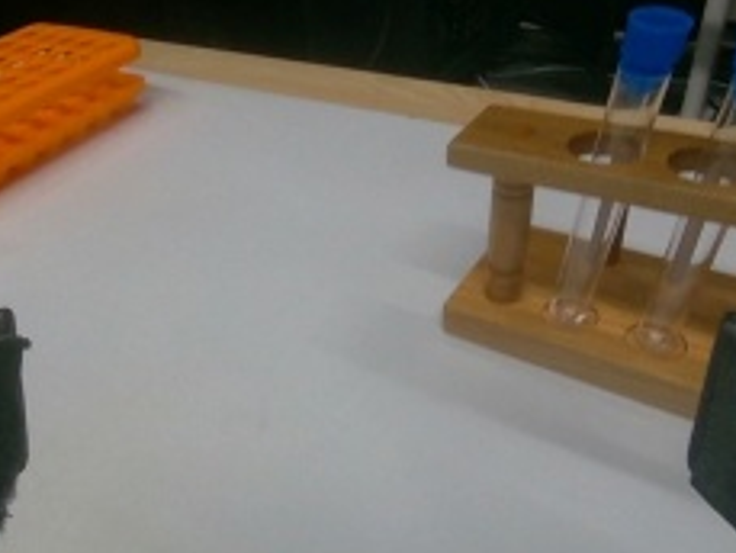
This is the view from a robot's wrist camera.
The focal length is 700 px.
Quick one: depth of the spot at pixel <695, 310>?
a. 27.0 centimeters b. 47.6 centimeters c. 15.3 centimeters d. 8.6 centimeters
a. 27.0 centimeters

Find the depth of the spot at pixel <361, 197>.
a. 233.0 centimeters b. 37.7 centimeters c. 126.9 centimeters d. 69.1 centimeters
b. 37.7 centimeters

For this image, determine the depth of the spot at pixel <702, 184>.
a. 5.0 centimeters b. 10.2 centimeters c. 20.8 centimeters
c. 20.8 centimeters

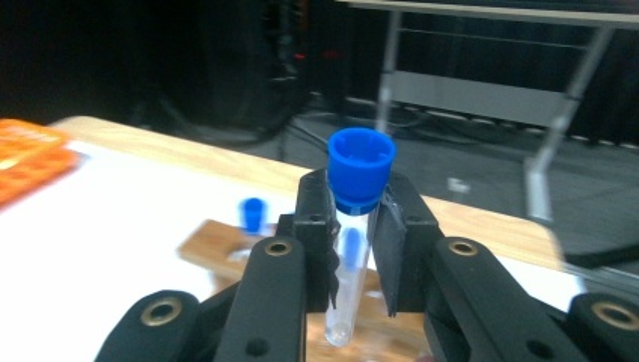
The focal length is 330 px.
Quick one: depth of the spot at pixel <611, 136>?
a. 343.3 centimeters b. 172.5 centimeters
b. 172.5 centimeters

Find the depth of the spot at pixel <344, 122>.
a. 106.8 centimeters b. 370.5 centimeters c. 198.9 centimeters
c. 198.9 centimeters

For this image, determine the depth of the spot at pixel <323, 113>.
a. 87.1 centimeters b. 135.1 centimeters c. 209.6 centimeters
c. 209.6 centimeters

